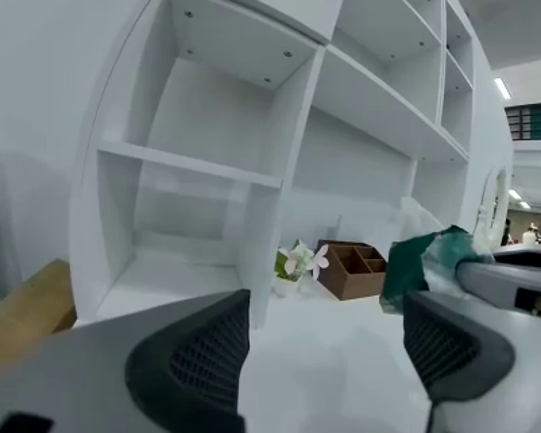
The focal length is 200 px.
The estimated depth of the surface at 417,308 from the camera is 6.2 cm.
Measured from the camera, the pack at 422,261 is 14.6 cm away.
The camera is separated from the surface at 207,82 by 48.7 cm.
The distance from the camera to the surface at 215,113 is 51.4 cm.
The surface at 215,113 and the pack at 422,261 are 56.1 cm apart.
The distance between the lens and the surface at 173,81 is 46.4 cm.
